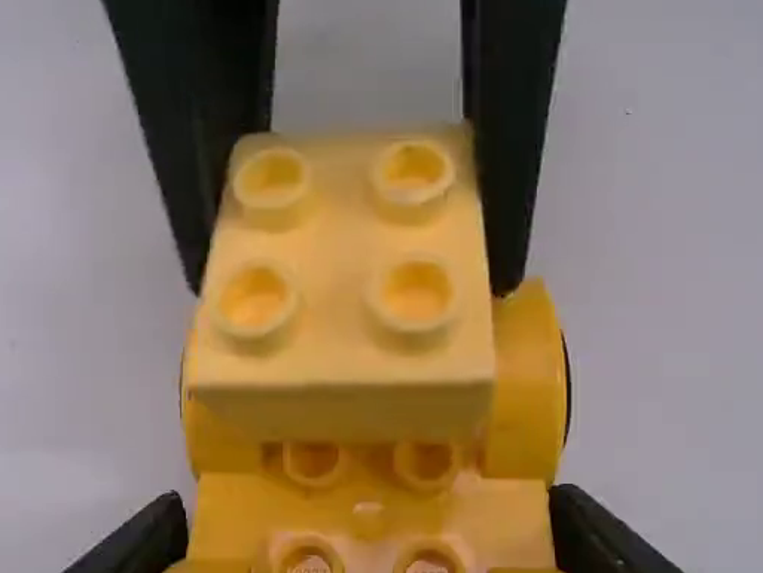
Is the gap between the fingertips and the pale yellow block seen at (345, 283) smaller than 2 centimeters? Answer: No.
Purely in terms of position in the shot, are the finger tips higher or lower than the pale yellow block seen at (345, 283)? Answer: Lower.
